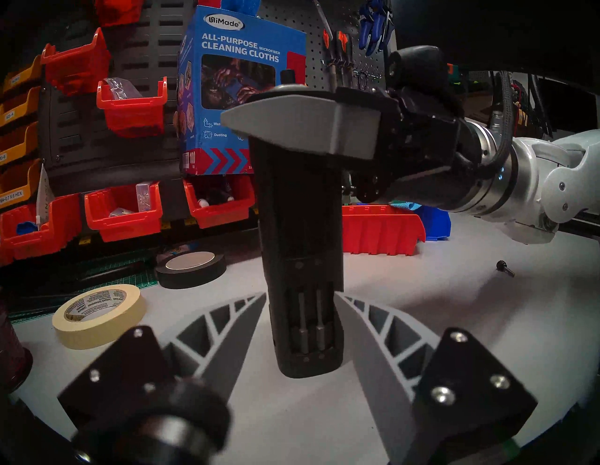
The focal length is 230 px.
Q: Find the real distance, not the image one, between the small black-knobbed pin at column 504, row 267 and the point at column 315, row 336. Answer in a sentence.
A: I get 12.5 inches.
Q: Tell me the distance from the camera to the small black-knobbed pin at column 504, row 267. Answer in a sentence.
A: It's roughly 11.4 inches from the lens.
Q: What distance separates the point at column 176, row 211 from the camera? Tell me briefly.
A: Around 18.7 inches.
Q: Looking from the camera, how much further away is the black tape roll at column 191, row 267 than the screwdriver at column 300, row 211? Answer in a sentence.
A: I'd say 7.9 inches.
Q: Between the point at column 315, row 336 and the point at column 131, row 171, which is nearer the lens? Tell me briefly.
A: Closer: the point at column 315, row 336
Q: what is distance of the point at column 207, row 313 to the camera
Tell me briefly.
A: Around 3.6 inches.
